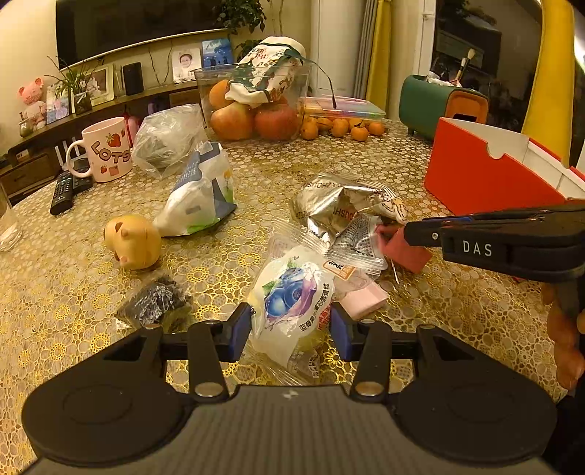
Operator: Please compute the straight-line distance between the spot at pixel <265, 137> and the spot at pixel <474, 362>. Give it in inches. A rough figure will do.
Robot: 19 in.
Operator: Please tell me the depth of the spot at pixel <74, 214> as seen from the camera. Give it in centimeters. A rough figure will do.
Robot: 31 cm.
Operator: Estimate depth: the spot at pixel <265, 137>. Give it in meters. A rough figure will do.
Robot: 0.47 m.
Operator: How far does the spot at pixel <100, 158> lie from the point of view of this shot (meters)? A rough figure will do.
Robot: 0.35 m.
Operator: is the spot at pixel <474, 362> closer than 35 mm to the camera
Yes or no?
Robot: No.
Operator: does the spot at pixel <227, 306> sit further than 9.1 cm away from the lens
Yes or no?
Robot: Yes.
